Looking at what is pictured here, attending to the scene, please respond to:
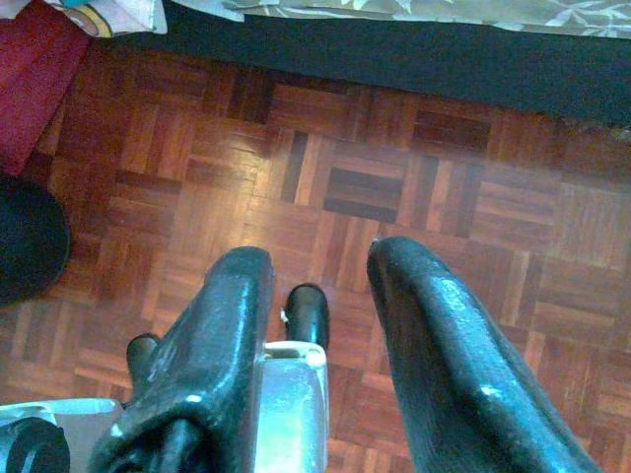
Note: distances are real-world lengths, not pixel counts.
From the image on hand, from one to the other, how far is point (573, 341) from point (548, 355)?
47mm

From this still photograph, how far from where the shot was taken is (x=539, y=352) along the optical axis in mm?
664

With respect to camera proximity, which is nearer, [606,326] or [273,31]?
[273,31]

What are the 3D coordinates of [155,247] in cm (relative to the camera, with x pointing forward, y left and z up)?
(69.6, 27.8, -2.6)

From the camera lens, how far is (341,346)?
674 millimetres

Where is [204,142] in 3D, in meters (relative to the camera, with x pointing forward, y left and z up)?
(0.694, 0.191, 0.159)

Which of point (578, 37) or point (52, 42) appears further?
point (52, 42)

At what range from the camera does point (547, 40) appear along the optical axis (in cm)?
44.1

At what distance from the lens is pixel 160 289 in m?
0.693

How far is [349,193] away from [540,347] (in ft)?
1.356

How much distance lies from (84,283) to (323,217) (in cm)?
43.9

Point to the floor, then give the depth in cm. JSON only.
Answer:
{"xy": [415, 196], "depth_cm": 67.3}

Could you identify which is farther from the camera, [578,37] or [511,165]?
[511,165]

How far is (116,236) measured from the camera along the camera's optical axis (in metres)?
0.700

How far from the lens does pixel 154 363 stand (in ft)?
0.203

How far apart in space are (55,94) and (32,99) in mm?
45

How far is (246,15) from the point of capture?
491mm

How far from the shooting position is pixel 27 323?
70.3 cm
